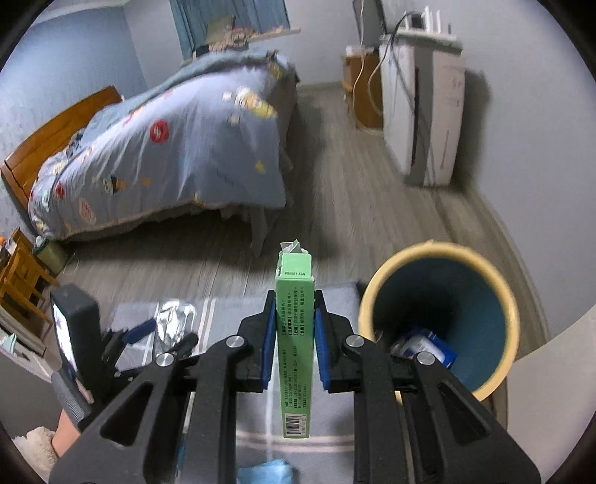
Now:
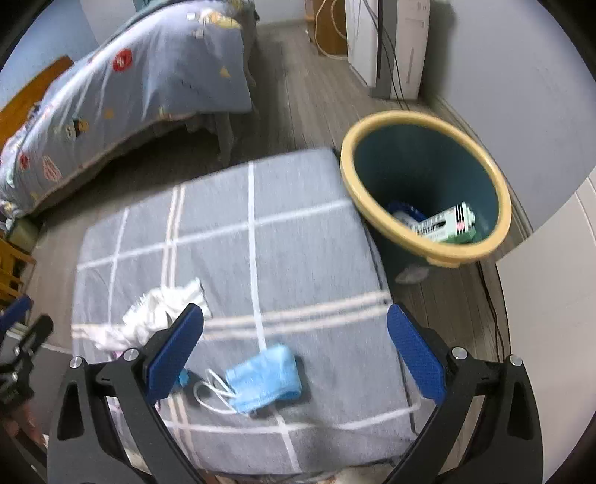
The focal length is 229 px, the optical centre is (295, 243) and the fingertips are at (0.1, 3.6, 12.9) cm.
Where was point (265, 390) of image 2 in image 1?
out of view
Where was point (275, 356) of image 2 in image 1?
[277, 470]
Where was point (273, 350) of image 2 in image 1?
[277, 466]
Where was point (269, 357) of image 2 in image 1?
[272, 469]
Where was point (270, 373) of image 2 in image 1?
[271, 480]
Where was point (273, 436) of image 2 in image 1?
out of view
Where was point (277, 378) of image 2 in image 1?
out of view
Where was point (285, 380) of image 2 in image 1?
out of view
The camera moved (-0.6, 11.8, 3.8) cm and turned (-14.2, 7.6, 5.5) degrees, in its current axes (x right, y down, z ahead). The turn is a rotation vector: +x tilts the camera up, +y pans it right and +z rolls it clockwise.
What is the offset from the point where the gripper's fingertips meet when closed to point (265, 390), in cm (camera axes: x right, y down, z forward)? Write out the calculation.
Same point in image 1: out of view, so can't triangulate
Estimated depth ≈ 16.6 cm
Right of the camera ≈ -2.5 cm
Down from the camera ≈ 12.6 cm
From the fingertips = (right, down, depth) - fingertips = (-2.5, 12.6, 16.6) - (0.1, 3.6, 12.9) = (-2.6, 9.0, 3.7) cm
Between the fingers? no
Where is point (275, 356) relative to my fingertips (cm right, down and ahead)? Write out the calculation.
Same point in image 1: (277, 470)
Lens distortion: too large to triangulate
Estimated depth ≈ 18.2 cm
Right of the camera ≈ -1.7 cm
Down from the camera ≈ 9.8 cm
From the fingertips = (right, down, depth) - fingertips = (-1.7, 9.8, 18.2) - (0.1, 3.6, 12.9) = (-1.8, 6.2, 5.3) cm
Between the fingers? no
